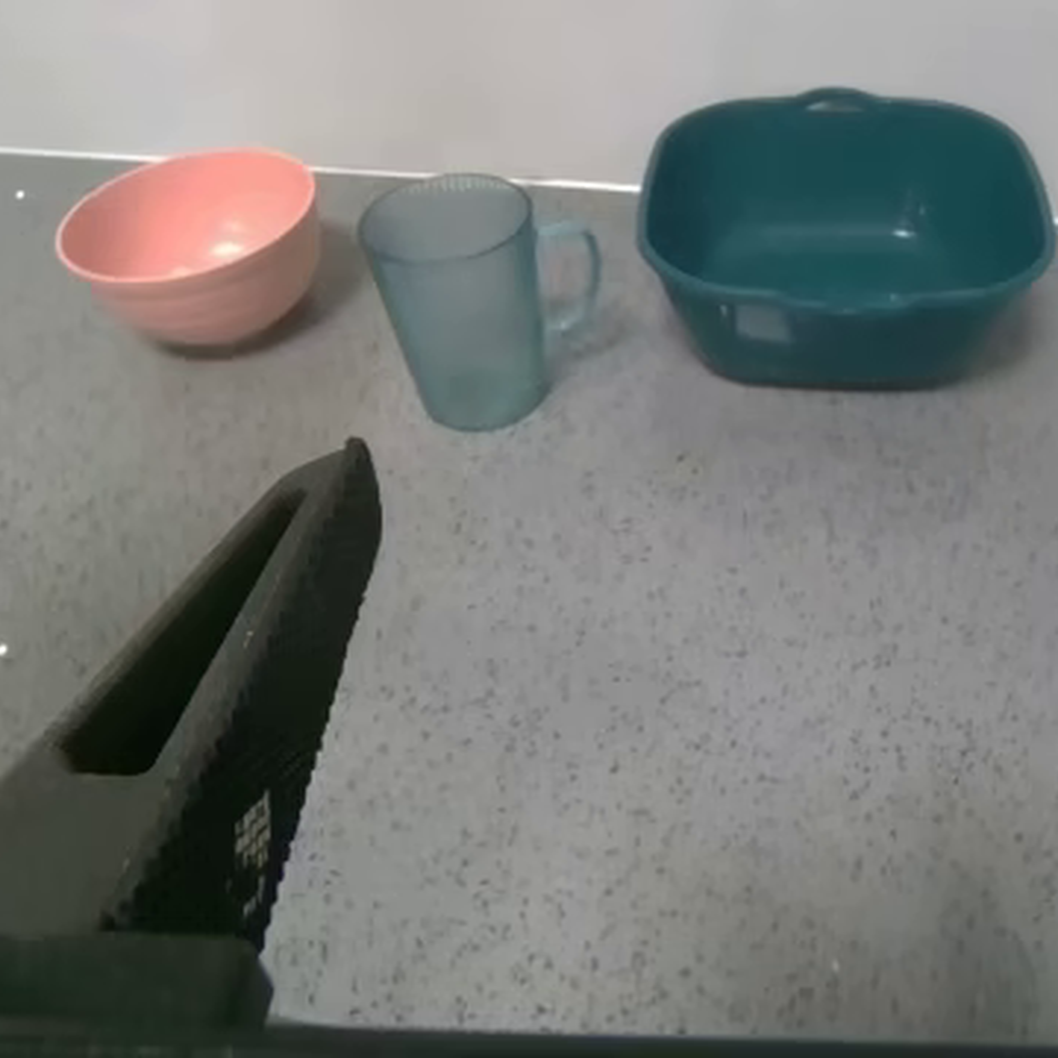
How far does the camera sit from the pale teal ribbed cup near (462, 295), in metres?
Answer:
0.447 metres
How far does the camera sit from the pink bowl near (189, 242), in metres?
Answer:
0.599 metres
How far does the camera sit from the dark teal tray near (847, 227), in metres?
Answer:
0.605 metres
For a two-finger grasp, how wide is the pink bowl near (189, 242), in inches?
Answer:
5.6 inches
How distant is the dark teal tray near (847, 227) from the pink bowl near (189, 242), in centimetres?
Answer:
41.6 centimetres
